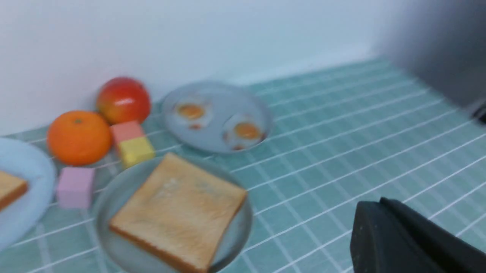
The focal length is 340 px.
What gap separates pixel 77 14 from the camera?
1.406ft

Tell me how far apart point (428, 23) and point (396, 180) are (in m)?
0.625

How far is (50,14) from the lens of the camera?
1.348 feet

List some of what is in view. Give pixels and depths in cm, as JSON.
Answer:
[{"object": "sandwich", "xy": [178, 210], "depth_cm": 37.8}]

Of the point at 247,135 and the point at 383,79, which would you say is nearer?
the point at 247,135

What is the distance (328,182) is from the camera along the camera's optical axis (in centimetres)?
53.9

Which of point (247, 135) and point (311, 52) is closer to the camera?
point (247, 135)

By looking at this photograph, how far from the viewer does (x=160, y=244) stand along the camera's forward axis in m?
0.350

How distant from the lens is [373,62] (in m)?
0.940

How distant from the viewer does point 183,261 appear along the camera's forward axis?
34.6cm

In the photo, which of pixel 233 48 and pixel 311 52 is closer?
pixel 233 48

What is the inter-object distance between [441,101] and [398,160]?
0.324 m

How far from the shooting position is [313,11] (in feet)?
2.202

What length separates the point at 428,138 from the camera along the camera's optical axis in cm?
69.5

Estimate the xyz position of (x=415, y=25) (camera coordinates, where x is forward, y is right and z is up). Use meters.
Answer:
(0.944, 0.468, 0.316)

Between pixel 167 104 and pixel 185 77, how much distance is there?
0.204ft

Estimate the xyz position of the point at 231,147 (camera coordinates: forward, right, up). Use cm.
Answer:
(53.7, -2.1, -1.0)

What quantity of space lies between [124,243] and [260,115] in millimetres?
329
